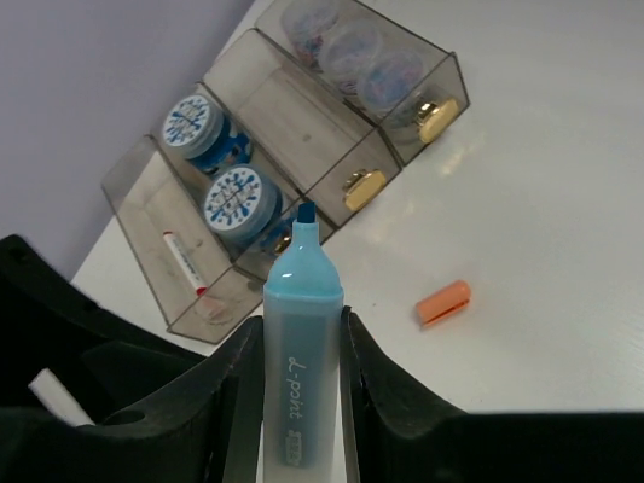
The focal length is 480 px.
Check which of the orange cap at column 442, row 301 and the blue marker at column 300, row 320 is farther from the camera.
Answer: the orange cap
In terms of distance to the camera, which is greater: pixel column 288, row 286 or the containers at column 282, row 98?
Answer: That's the containers at column 282, row 98.
Is it the case that pixel column 178, row 430 lies farther from the camera than pixel column 611, row 167?
Answer: no
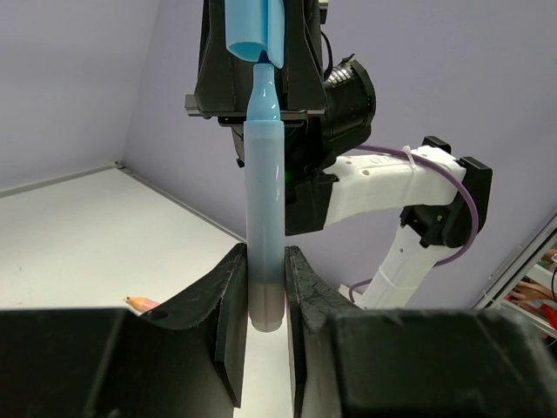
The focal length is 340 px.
Check which of the blue cap at column 254, row 30 and pixel column 63, row 33 is farther from the camera.
Answer: pixel column 63, row 33
In terms of distance to the camera, which is greater: pixel column 468, row 73 or pixel column 382, row 173?
Answer: That's pixel column 468, row 73.
Is it the case that pixel column 33, row 133 lies farther from the camera than pixel column 93, row 131?
Answer: no
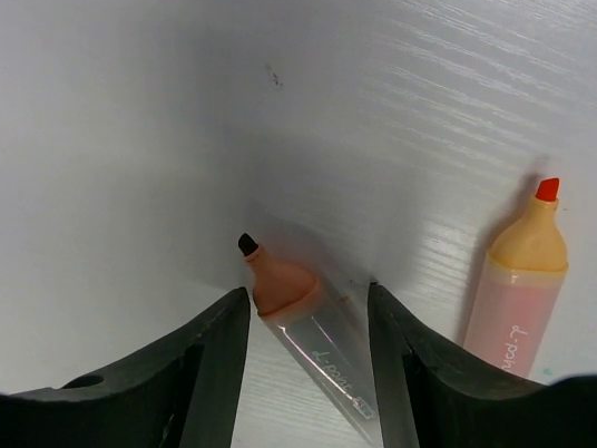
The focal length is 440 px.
Check which of pixel column 241, row 444 and the red-tipped marker at column 519, row 290 is farther from the camera.
Answer: pixel column 241, row 444
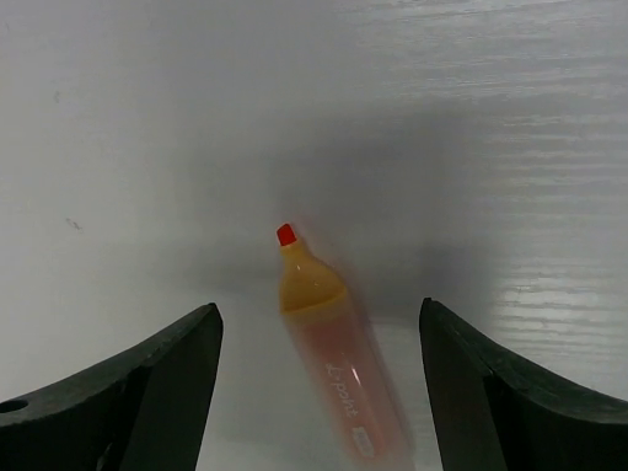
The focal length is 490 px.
Check which of the uncapped orange marker at column 343, row 369 and pixel column 204, row 416 is farther from the camera.
Answer: the uncapped orange marker at column 343, row 369
